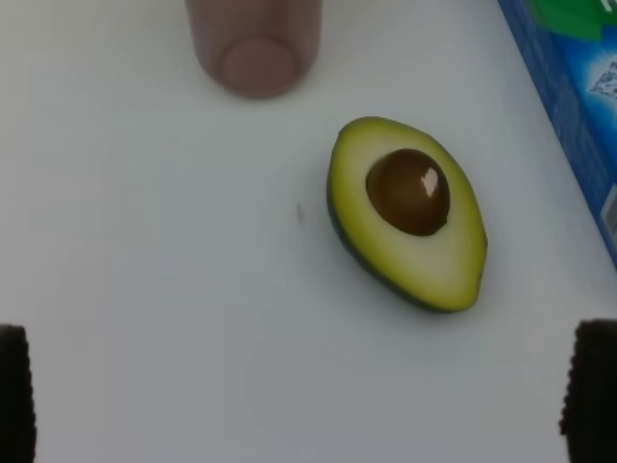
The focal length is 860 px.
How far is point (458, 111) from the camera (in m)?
0.422
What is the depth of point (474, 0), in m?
0.466
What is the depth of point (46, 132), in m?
0.413
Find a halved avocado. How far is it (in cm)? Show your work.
Pixel: (409, 233)
Edges: (359, 119), (455, 311)
Apparent span = √((455 − 359)² + (311 − 119)²) = 215 px
Actual span ≈ 8.7 cm
Depth = focal length × actual span / apparent span = 860 × 8.7 / 215 = 34.8 cm
